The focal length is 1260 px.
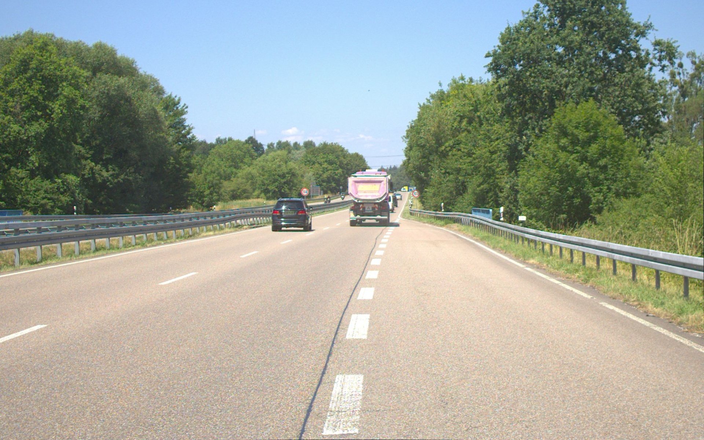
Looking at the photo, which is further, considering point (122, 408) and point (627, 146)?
point (627, 146)

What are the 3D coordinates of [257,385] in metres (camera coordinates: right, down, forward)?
(-0.76, 1.41, 10.44)

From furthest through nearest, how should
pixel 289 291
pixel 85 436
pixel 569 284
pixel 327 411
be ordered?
pixel 569 284
pixel 289 291
pixel 327 411
pixel 85 436

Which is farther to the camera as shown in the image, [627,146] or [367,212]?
[367,212]

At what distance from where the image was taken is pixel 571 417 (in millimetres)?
9004

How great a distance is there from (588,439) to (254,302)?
37.2ft

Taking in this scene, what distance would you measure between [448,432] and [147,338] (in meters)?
6.29

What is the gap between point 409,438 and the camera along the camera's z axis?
26.8 feet

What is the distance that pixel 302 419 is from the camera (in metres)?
8.83

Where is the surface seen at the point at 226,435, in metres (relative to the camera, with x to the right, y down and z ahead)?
(-0.81, 1.43, 8.24)

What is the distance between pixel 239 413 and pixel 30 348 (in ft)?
15.1

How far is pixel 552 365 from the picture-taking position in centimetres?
1200

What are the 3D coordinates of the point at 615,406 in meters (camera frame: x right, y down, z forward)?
(2.02, 1.45, 9.57)

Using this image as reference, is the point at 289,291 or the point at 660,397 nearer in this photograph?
the point at 660,397

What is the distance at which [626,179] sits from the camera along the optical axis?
1967 inches

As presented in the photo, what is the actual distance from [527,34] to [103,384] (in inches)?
2056

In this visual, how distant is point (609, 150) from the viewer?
1959 inches

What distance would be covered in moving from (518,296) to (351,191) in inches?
2277

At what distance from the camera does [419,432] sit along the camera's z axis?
27.3 feet

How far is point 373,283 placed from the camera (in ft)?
78.2

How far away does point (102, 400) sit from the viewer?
9.69 m

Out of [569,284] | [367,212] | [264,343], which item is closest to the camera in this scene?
[264,343]

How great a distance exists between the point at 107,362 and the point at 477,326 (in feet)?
17.4
